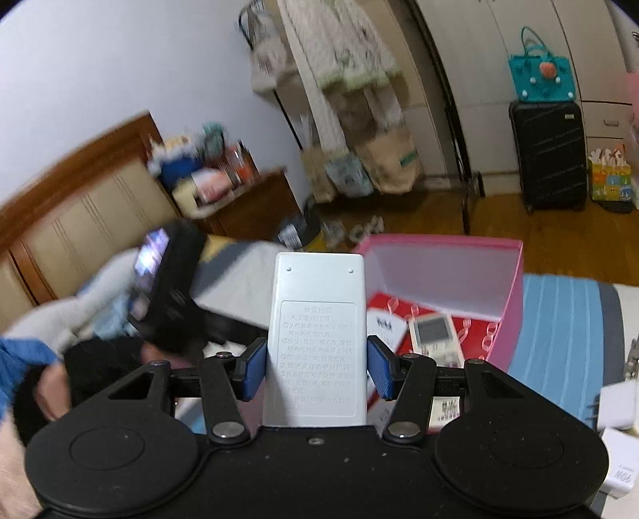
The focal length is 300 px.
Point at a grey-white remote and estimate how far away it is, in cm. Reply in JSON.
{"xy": [317, 315], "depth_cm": 13.0}
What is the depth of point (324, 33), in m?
0.957
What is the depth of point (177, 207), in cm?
113.9
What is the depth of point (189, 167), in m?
1.080
